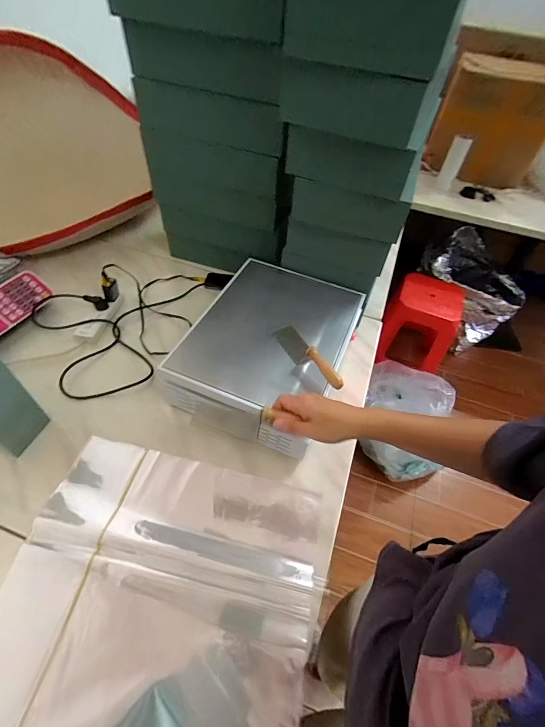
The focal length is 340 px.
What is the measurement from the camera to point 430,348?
1.86 meters

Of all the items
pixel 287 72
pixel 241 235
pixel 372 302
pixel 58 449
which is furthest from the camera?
pixel 372 302

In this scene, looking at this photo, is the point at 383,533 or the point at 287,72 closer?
the point at 287,72

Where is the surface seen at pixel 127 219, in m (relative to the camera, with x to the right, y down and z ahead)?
(-0.428, -0.426, 1.016)

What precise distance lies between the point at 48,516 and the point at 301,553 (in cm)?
44.3

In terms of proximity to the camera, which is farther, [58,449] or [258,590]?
[58,449]

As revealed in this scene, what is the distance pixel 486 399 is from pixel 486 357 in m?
0.26

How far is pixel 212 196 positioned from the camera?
2.888 feet

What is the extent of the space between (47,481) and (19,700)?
301 millimetres

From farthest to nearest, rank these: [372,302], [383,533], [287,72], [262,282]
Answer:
[383,533] → [372,302] → [262,282] → [287,72]

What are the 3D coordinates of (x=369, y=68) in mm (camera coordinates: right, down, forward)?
(142, -433, 504)

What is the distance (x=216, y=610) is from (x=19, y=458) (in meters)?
0.46

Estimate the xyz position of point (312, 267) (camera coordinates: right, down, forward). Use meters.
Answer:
(0.098, -0.234, 0.838)

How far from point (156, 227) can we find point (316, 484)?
33.91 inches

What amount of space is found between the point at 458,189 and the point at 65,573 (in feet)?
6.58

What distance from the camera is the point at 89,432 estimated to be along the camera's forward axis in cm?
70.4

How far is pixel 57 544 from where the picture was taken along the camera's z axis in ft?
1.89

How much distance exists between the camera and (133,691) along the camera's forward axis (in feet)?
1.53

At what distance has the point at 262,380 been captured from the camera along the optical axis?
0.67m

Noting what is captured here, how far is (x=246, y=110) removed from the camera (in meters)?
0.67

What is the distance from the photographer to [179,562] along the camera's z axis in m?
0.57

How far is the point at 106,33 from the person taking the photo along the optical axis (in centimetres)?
117.6
